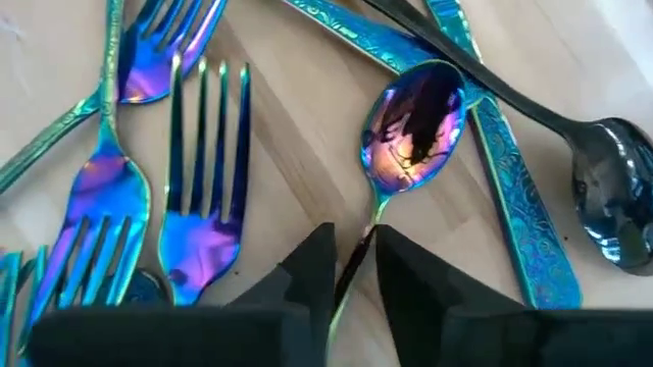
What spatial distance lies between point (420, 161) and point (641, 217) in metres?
0.07

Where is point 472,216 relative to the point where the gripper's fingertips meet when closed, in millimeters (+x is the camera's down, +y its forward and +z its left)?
(-7, 2, -40)

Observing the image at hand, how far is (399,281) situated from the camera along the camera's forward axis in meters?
0.08

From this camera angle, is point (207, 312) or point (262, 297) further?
point (262, 297)

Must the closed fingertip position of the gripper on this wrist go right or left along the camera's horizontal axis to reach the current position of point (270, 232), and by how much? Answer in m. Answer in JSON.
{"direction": "left", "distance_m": 0.027}

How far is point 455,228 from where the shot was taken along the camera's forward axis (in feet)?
0.36

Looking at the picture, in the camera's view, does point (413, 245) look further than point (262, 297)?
Yes

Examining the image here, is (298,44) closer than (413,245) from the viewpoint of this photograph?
No

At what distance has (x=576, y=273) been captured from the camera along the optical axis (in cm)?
11.5

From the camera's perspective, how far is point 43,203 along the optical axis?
9.7cm

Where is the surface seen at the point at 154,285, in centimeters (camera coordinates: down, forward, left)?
(3.0, 9.7, 5.0)

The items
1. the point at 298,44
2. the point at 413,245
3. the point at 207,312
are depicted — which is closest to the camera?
the point at 207,312

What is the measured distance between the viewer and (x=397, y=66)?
0.356 ft

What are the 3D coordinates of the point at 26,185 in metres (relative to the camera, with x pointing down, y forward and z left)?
(0.000, 0.097, 0.088)

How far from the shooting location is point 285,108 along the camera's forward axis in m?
0.11

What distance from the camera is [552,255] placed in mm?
112

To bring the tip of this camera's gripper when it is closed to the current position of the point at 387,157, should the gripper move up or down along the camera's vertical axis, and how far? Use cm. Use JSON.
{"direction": "up", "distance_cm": 2.6}

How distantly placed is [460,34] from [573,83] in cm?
4.9

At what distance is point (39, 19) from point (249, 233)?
0.09 metres

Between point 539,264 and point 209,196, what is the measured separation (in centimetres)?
11.1

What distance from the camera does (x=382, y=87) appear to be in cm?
11.3

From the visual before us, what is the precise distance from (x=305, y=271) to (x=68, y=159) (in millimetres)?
82

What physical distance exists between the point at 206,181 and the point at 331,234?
0.136ft

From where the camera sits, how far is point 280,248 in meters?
0.10

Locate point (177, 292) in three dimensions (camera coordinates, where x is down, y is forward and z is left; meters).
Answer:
(0.032, 0.096, 0.043)

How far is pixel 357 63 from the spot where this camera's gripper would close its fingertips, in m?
0.06

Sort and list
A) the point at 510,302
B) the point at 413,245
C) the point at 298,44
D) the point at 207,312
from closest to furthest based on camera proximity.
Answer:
the point at 207,312 < the point at 510,302 < the point at 413,245 < the point at 298,44
